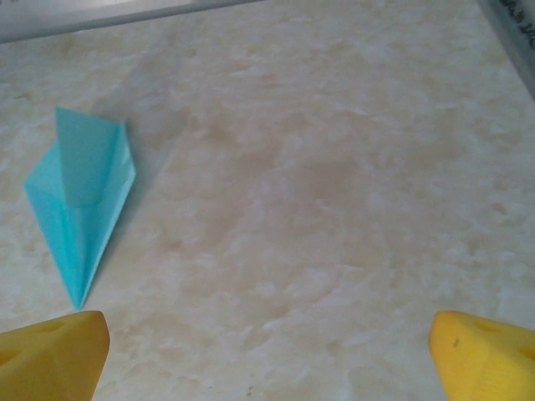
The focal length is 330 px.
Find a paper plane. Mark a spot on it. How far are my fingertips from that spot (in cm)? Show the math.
Where the fingertips would meet: at (269, 328), depth ≈ 9.3 cm
Paper plane: at (79, 200), depth ≈ 31.5 cm
Forward = object depth − fingertip depth = 31.5 − 9.3 = 22.2 cm
Right of the fingertips ≈ -18.2 cm
Down from the fingertips ≈ -3.8 cm
Distance = √(forward² + right² + down²) = √(22.2² + (-18.2)² + (-3.8)²) = 29.0 cm
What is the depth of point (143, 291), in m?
0.300
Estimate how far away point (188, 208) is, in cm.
33.1
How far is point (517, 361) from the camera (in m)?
0.064
